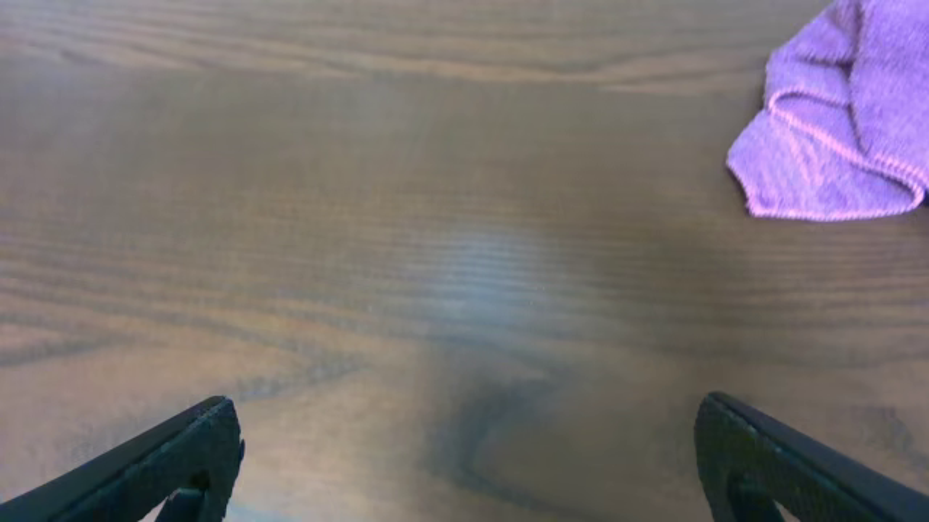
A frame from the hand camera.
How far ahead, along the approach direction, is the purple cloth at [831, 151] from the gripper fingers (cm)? roughly 17.6 cm
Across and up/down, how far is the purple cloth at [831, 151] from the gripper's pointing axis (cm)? right by 19.4 cm, then up by 2.1 cm
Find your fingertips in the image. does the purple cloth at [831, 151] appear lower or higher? higher
